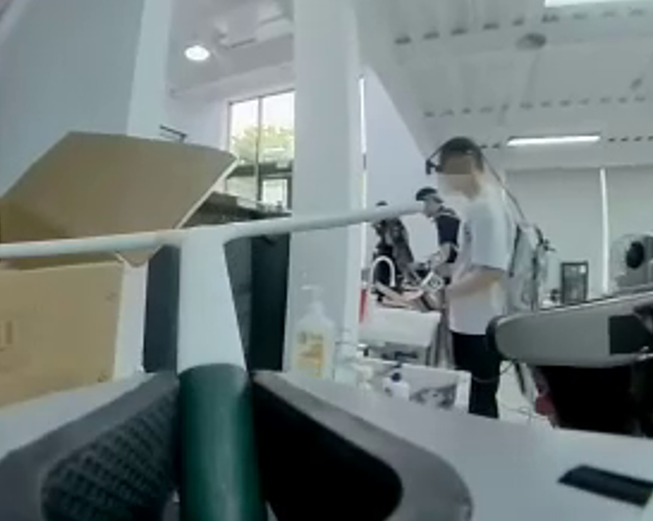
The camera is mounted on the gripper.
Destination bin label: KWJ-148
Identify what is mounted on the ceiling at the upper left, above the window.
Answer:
It is a round ceiling light that is switched on.
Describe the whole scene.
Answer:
A bright indoor workspace with white walls and ceiling lights is seen from behind a gripper. A person in a white T-shirt and dark pants stands on the right wearing gear on their head and back, with others working farther back. An open cardboard box is on the left, and a pump bottle stands near the middle.
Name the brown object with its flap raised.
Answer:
A cardboard box
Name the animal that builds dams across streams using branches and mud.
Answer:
The beaver builds dams from branches and mud.
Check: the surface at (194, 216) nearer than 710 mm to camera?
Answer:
No.
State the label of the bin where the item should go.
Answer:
KWJ-148
